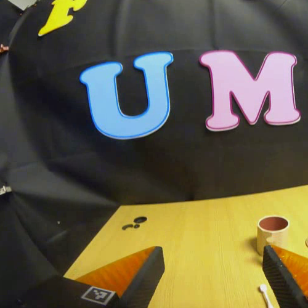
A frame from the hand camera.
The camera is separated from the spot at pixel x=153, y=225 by 65 cm.
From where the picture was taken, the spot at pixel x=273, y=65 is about 54 cm away.
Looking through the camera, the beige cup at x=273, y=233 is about 34 cm away.
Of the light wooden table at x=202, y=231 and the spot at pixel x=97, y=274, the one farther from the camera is the light wooden table at x=202, y=231.
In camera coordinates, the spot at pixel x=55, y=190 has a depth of 75 cm.
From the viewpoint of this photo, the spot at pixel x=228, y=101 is 61 cm away.
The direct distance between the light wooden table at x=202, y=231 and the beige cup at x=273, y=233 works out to 26 cm.
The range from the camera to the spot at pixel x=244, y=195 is 72 cm.
